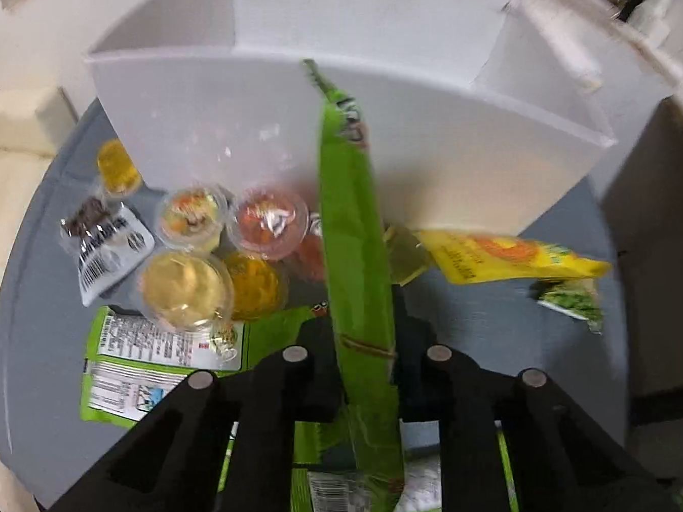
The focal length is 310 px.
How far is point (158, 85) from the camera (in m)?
0.116
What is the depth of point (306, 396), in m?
0.070
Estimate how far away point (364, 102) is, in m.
0.122
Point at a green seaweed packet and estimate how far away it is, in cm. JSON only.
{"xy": [354, 247], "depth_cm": 7.5}
